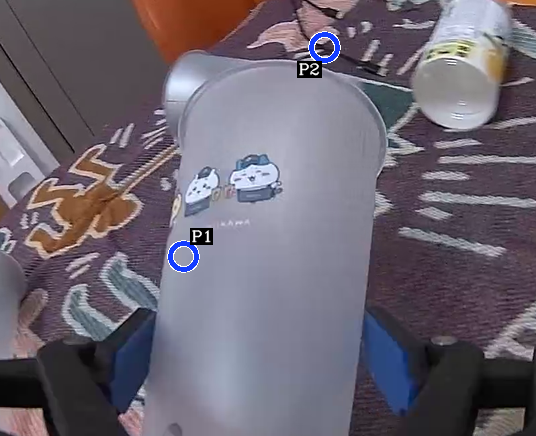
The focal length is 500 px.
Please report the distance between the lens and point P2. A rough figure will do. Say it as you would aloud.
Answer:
forty-eight centimetres
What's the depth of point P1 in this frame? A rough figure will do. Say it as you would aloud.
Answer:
fourteen centimetres
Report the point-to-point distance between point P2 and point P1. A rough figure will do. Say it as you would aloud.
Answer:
thirty-nine centimetres
